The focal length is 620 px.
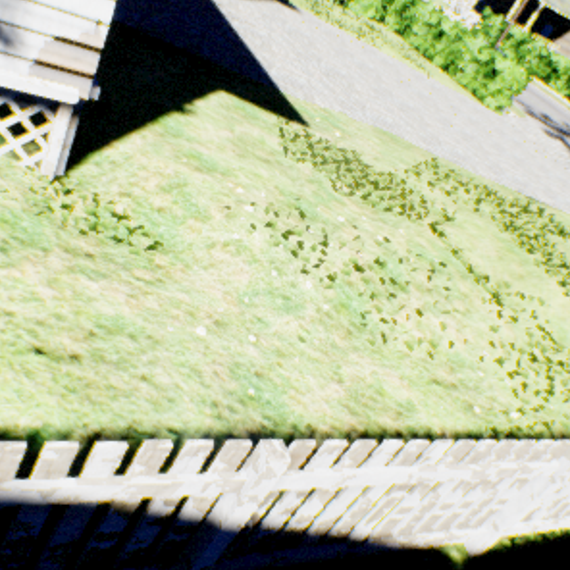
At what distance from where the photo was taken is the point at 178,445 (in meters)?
4.18

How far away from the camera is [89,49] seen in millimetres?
5223

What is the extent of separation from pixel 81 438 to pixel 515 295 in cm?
630

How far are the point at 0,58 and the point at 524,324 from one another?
23.5 ft

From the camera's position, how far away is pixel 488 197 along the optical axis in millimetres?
11330

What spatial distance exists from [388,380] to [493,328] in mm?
2278

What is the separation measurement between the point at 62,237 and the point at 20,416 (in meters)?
1.96

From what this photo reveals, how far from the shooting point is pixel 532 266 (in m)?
9.38

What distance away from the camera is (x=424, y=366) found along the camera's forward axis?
6.63 metres

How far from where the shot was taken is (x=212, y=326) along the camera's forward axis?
540 centimetres

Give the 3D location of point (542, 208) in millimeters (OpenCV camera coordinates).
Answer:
(5996, -1790, 14356)

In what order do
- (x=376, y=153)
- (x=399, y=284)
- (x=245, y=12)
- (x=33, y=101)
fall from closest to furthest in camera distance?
(x=33, y=101) → (x=399, y=284) → (x=376, y=153) → (x=245, y=12)

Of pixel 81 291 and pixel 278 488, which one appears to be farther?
pixel 81 291

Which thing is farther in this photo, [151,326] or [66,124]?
[66,124]

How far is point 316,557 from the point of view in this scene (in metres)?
3.82

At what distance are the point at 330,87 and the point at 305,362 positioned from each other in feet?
29.7

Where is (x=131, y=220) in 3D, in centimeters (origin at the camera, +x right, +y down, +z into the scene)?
(-152, -65, 608)

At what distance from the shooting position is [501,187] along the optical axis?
47.2 ft

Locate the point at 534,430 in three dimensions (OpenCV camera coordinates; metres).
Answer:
(2.66, 1.54, 6.67)

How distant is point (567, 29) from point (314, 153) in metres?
54.8

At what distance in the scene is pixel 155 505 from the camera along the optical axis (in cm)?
284

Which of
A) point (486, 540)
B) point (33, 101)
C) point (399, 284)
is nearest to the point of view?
point (486, 540)

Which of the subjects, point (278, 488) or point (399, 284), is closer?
point (278, 488)
